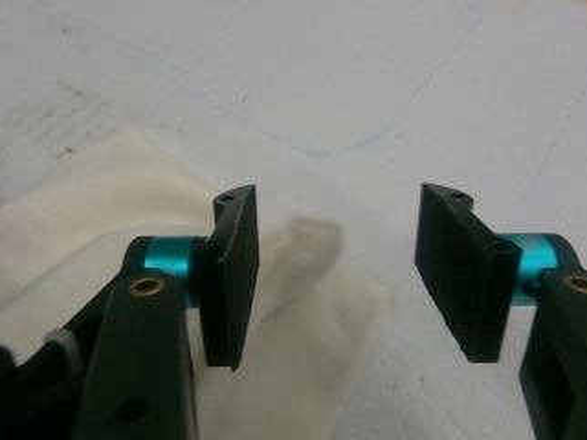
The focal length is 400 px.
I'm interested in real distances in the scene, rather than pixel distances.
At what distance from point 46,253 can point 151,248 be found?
11.7cm

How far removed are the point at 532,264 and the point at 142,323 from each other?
0.239 feet

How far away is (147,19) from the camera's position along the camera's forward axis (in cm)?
27.5

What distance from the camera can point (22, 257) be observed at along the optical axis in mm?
173

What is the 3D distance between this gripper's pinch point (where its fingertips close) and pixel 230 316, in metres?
0.042

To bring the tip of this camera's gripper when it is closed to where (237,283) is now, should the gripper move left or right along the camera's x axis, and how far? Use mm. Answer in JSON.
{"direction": "left", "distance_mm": 22}

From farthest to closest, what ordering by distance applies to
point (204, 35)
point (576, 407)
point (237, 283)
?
point (204, 35)
point (237, 283)
point (576, 407)

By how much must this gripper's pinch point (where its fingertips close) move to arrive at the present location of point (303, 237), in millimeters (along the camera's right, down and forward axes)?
(-6, 1, 58)

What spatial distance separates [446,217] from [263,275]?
8.7 cm

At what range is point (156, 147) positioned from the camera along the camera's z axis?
0.204 metres

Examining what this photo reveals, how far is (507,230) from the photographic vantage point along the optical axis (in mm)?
166

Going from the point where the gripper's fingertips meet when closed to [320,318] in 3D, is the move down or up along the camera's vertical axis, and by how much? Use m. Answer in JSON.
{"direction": "down", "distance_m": 0.031}

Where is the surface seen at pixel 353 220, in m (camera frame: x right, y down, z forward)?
(0.026, 0.000, 0.173)

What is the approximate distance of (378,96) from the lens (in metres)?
0.215

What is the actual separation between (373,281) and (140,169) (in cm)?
12.4

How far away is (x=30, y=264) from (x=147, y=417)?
15.5 centimetres

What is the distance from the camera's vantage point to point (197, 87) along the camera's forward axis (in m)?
0.230

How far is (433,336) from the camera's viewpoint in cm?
14.5

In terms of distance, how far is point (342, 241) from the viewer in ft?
0.553

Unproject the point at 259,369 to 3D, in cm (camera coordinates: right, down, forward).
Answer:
(-1.2, 5.3, 14.2)

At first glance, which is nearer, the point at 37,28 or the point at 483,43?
the point at 483,43

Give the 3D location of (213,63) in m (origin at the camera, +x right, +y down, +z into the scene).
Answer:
(-0.048, -0.095, 0.241)

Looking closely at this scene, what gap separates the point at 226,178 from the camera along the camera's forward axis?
19.1cm

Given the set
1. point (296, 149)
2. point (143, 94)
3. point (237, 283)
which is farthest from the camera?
point (143, 94)

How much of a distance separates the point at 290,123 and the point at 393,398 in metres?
0.138

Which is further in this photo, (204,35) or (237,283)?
(204,35)
